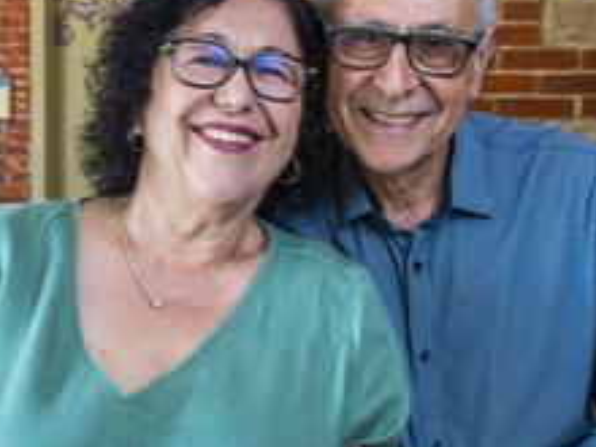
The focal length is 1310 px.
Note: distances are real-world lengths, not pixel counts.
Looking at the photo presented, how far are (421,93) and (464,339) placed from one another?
1.00 feet

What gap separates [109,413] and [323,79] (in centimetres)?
49

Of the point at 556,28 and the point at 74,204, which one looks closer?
the point at 74,204

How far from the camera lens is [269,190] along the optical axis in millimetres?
1606

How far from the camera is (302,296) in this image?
54.6 inches

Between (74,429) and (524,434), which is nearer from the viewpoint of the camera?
(74,429)

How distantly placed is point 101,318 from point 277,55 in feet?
1.11

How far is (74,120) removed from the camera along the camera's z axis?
18.4ft

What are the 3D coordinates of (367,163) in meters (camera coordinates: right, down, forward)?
(0.08, -0.07, 1.60)

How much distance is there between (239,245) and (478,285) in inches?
14.0

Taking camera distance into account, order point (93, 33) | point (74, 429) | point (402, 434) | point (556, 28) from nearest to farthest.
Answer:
1. point (74, 429)
2. point (402, 434)
3. point (556, 28)
4. point (93, 33)

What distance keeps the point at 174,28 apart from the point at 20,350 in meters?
0.39

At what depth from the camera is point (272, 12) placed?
4.71ft

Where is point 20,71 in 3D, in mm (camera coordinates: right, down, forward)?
(-1157, -638, 5425)

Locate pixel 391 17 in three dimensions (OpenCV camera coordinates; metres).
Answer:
(0.10, -0.24, 1.58)

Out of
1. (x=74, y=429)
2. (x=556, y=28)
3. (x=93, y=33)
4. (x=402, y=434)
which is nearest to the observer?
(x=74, y=429)

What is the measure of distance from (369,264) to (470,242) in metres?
0.12

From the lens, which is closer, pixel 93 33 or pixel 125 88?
pixel 125 88

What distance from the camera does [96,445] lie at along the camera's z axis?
4.14 ft

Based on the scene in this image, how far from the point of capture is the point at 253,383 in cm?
132

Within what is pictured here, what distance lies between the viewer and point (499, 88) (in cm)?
436

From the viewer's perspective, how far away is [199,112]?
1387mm

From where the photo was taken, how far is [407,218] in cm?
167
